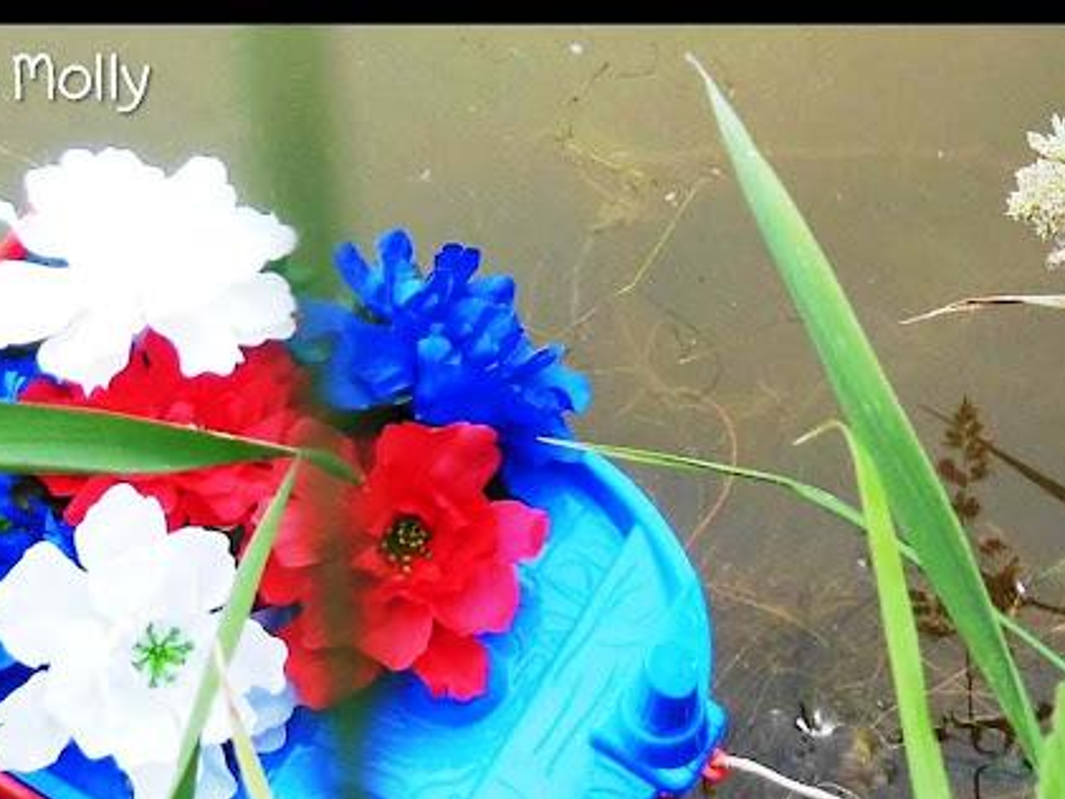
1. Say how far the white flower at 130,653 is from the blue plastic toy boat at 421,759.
8.9 cm
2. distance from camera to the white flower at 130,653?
56.3 cm
